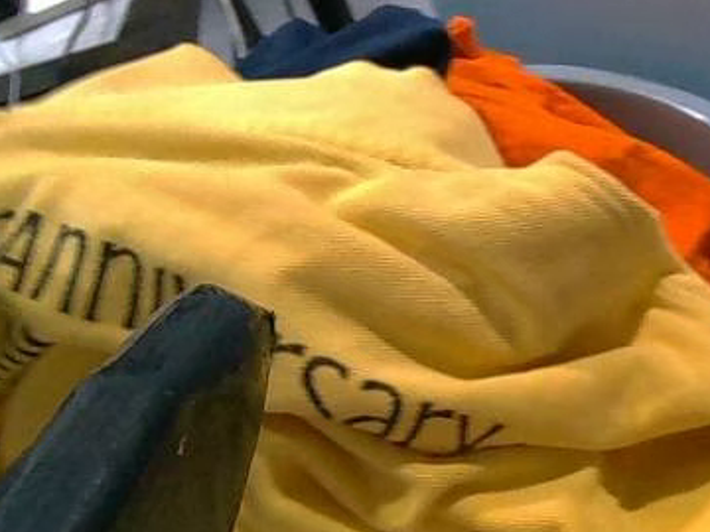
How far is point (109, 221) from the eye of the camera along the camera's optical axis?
0.787 ft

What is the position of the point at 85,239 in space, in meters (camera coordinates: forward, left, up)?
(0.240, 0.076, 0.007)

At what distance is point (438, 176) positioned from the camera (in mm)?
233

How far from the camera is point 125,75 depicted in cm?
30.6

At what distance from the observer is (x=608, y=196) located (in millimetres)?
233

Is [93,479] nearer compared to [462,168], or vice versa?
[93,479]

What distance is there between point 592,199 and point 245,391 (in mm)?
162

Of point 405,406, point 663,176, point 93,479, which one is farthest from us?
point 663,176

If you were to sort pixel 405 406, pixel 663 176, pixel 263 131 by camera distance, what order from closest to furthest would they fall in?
pixel 405 406 < pixel 263 131 < pixel 663 176

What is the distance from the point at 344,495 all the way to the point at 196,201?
0.094 meters

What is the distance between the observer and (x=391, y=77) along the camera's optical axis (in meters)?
0.276

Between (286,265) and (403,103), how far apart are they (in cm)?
7.7

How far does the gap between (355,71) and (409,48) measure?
70 millimetres

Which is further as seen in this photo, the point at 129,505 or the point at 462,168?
the point at 462,168

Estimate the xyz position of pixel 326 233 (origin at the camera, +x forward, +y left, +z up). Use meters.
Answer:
(0.223, 0.007, 0.009)

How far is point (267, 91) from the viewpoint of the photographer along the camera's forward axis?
27.1 centimetres

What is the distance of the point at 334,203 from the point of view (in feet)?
0.751

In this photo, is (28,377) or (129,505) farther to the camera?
(28,377)

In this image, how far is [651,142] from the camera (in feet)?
1.184

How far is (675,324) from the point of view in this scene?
0.229 meters

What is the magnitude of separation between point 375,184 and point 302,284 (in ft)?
0.118

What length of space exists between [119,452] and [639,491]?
19.2 centimetres

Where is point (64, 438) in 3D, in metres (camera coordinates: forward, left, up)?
(0.072, 0.025, -0.015)
